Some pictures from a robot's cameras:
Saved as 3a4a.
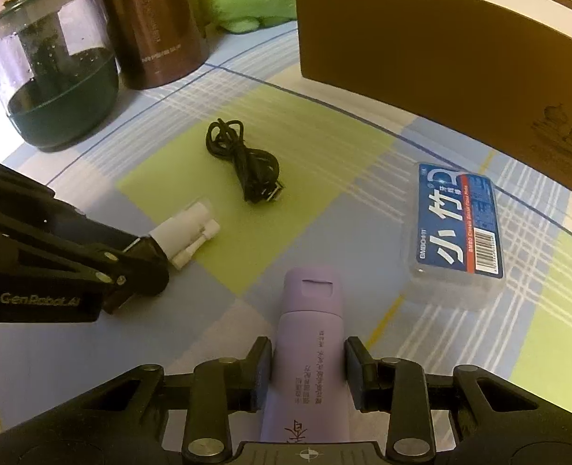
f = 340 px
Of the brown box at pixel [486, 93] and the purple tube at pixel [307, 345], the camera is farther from the brown box.
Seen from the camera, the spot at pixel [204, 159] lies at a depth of 26.0 cm.
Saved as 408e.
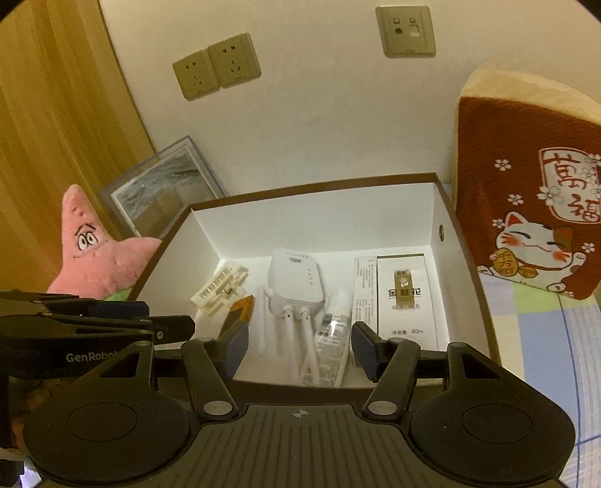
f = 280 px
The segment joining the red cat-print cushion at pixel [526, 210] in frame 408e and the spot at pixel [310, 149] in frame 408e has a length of 38.1 cm.
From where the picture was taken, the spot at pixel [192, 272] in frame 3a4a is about 20.0 cm away.
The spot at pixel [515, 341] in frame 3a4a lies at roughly 15.6 cm from the camera.
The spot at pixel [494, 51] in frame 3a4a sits 18.7 cm from the camera.
